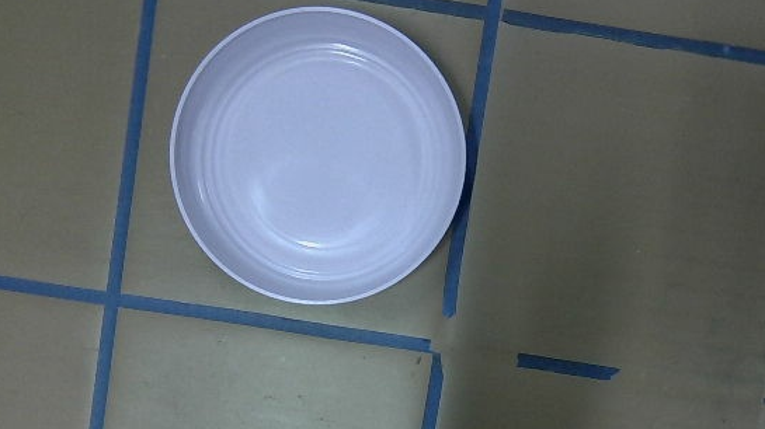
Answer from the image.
**Can you estimate how wide the plate at pixel (319, 129) actually is? Answer in centimetres. Answer in JSON.**
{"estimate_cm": 20.1}

**depth of the plate at pixel (319, 129)
Answer in centimetres. Answer in JSON.**
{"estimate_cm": 45.8}

